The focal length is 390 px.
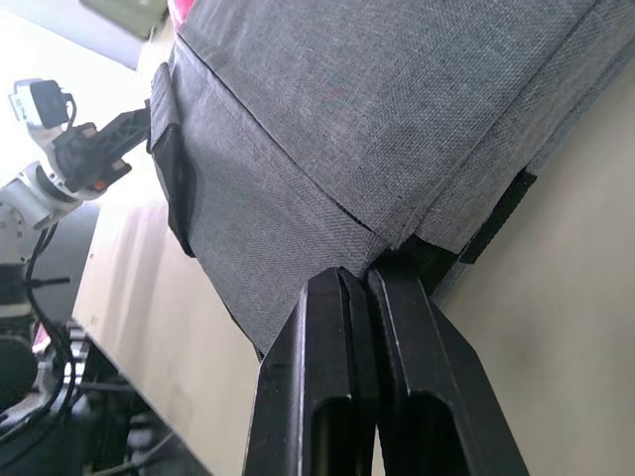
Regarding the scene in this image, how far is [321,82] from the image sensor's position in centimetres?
11.3

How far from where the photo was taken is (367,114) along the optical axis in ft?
0.32

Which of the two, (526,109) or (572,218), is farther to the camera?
(572,218)

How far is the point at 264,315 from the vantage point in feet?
0.42

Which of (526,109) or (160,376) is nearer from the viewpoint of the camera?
(526,109)

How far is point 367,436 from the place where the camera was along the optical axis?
0.202 feet

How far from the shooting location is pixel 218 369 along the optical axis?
255mm

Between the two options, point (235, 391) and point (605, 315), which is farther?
point (235, 391)

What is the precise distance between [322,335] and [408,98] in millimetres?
58

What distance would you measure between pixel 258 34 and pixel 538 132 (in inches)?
4.51

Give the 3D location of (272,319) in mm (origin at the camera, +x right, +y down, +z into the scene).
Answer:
(-14, 26, 125)

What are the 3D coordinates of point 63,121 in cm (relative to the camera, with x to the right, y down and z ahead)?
(-22.8, -10.5, 35.2)

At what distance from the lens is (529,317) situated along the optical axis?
4.48 inches

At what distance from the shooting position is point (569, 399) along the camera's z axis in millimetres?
103

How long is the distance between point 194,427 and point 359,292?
231 millimetres

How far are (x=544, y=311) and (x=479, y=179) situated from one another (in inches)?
2.07

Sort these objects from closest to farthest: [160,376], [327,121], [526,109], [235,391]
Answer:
[526,109]
[327,121]
[235,391]
[160,376]

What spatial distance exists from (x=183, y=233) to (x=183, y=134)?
0.05 meters

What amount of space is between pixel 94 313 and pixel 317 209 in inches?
21.02

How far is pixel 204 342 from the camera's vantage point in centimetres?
27.9

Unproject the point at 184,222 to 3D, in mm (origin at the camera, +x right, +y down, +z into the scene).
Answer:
(-64, -7, 190)

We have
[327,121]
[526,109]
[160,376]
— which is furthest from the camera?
[160,376]

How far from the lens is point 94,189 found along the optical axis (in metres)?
0.38
